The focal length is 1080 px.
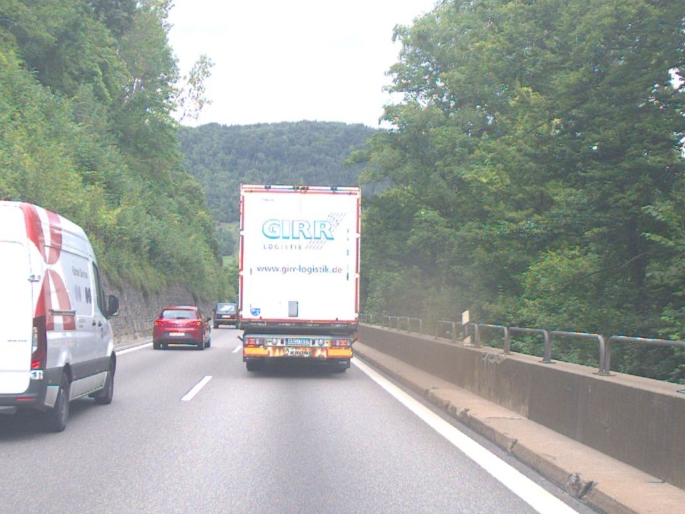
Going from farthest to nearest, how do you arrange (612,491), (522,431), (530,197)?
(530,197)
(522,431)
(612,491)

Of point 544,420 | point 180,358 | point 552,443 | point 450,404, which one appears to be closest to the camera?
point 552,443

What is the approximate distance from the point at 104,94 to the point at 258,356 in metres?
43.3

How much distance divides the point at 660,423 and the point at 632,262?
19394mm

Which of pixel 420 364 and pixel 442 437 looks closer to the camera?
pixel 442 437

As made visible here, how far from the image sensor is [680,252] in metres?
24.4

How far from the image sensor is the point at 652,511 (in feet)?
24.4

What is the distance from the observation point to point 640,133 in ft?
77.0

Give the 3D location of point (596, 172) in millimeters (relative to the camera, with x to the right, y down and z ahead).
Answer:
(5563, -1757, 23925)

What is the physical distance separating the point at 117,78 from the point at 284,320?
52828 mm

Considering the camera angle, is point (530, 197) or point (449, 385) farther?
point (530, 197)

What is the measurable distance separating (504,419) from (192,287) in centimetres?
6583

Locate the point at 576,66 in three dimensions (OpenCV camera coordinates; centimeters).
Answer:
(558, -433, 2610)

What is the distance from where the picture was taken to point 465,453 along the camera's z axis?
11427mm

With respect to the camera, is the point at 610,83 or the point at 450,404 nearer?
the point at 450,404

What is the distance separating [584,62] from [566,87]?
5.89 ft

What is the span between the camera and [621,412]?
10171 mm

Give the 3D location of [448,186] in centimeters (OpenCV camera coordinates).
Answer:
(576, -366, 5940)

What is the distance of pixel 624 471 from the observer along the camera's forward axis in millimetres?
9350

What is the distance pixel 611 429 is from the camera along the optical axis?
10651 millimetres

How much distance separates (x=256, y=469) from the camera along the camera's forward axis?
32.9ft

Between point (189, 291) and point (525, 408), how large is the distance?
62766 millimetres

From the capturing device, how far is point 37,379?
11070 mm
